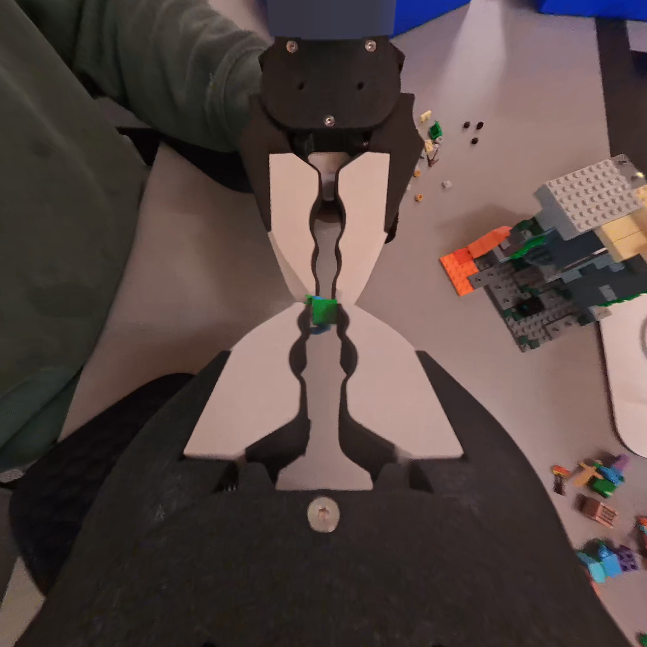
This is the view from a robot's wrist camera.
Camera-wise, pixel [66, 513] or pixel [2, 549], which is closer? pixel [66, 513]
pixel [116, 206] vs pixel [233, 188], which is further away pixel [233, 188]
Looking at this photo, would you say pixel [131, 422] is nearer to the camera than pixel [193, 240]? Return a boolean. True
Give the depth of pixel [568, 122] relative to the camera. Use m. 0.357
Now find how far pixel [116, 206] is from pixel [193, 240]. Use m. 0.072
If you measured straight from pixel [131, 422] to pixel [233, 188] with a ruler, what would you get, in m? 0.261
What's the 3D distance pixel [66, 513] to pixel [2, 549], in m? 0.123
